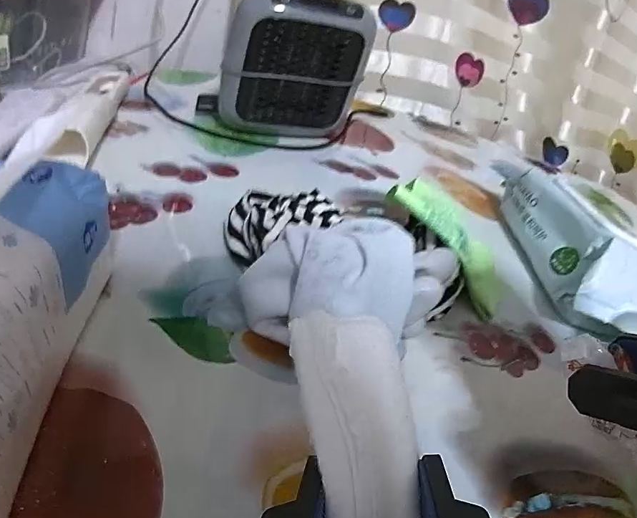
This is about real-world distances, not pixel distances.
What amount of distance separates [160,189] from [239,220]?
0.082 m

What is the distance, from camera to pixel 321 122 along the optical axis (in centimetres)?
38.5

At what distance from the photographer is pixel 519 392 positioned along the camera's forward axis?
8.15 inches

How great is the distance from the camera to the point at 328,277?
182mm

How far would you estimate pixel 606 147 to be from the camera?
603 millimetres

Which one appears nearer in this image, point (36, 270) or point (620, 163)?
point (36, 270)

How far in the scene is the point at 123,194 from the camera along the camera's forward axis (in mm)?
272

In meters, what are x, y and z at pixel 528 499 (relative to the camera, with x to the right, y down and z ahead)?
(0.092, 0.102, 0.156)

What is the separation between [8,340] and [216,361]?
0.305 ft

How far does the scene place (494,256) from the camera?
1.018 ft

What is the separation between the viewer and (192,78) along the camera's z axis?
1.635ft

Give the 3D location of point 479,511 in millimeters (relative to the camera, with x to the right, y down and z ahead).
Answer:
(35, 54, 80)

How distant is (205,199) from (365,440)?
0.713ft

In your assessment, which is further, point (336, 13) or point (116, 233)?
point (336, 13)

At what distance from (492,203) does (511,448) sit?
10.45 inches

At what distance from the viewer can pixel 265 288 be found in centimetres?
18.9

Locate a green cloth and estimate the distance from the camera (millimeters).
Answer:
(444, 227), 229 millimeters

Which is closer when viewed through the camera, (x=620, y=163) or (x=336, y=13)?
(x=336, y=13)
